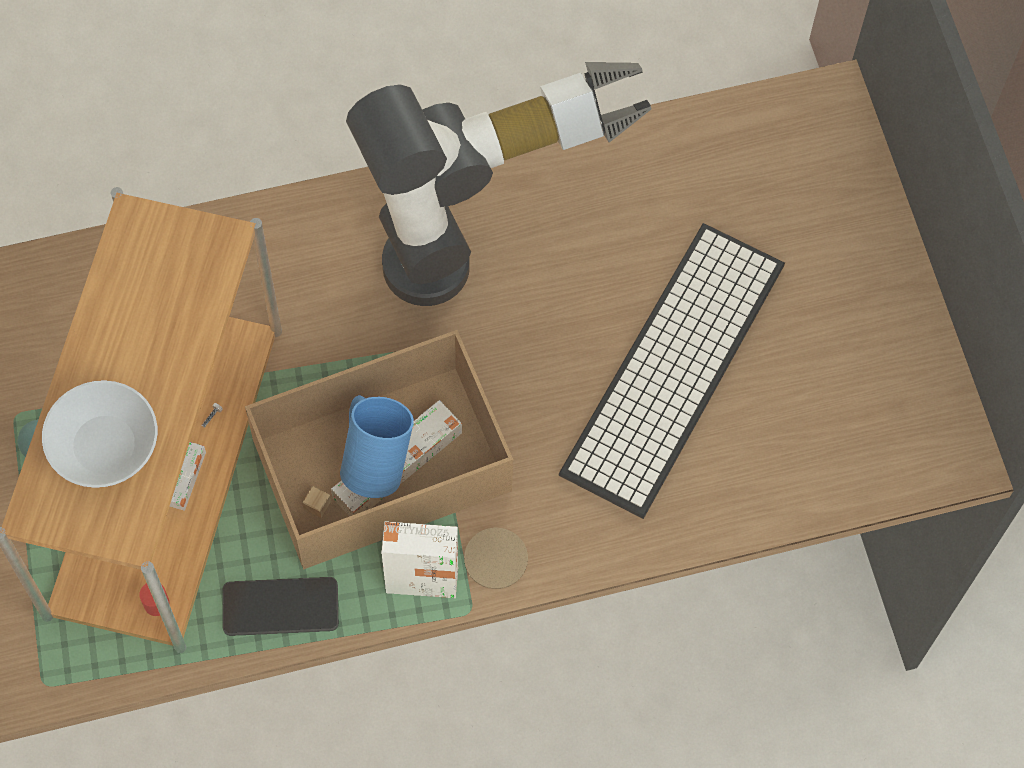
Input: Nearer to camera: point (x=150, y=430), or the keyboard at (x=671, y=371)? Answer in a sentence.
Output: That would be point (x=150, y=430).
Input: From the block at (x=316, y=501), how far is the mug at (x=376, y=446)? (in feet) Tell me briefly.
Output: 0.5 ft or so.
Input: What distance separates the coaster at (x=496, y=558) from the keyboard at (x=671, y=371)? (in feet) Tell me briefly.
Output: ~1.2 ft
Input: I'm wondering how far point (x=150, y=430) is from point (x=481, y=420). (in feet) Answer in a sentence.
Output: My estimate is 1.7 ft.
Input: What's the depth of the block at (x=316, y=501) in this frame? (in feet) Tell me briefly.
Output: Estimated at 10.0 ft.
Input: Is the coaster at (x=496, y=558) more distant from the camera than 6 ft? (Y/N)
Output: Y.
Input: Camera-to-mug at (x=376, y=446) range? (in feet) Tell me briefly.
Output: About 9.7 ft from the camera.
